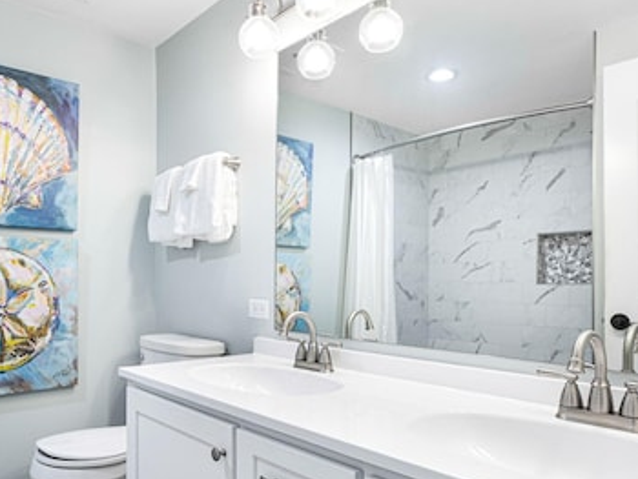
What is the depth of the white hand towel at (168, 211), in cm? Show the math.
Opposite edges: (167, 169), (177, 248)
True size: about 37.0 cm
Apparent size = sqrt((177 - 167)^2 + (248 - 169)^2) = 80 px
Focal length: about 490 px
Distance from the camera = focal length * true size / apparent size = 490 * 37.0 / 80 = 226.6 cm
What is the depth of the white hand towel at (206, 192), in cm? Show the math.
Opposite edges: (208, 153), (208, 243)
True size: about 37.4 cm
Apparent size = 243 - 153 = 90 px
Distance from the camera = focal length * true size / apparent size = 490 * 37.4 / 90 = 203.6 cm
